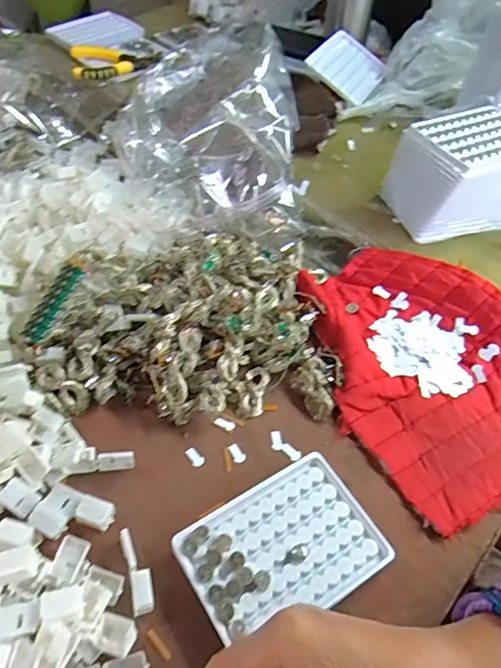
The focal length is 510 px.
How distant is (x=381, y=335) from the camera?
50.7 centimetres

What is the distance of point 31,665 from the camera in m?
0.31

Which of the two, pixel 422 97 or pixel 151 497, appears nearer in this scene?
pixel 151 497

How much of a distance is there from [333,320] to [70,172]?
0.35 m

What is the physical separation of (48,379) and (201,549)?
0.651ft

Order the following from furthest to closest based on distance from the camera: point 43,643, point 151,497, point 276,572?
point 151,497 → point 276,572 → point 43,643

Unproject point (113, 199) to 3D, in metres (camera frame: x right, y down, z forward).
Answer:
(-0.156, -0.152, 0.574)

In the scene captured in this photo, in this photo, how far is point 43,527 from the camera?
0.37 meters

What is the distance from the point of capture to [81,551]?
358mm

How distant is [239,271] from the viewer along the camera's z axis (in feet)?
1.71

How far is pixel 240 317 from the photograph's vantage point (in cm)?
47.9

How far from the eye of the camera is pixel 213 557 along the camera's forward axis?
350mm

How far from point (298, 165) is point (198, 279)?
0.781 feet

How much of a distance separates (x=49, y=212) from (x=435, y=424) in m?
0.45

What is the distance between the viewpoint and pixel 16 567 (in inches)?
13.52

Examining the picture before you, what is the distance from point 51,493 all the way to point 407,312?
14.61 inches

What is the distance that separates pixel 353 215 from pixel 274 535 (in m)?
0.36

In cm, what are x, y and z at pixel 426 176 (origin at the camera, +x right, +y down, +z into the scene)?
(18.4, -16.5, 52.9)

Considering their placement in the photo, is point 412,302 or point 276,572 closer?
point 276,572

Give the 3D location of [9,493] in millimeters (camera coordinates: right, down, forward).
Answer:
(-180, 120, 378)

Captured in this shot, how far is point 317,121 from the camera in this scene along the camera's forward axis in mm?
653

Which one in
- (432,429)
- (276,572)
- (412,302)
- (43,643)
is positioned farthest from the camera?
(412,302)

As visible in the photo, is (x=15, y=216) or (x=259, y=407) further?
(x=15, y=216)
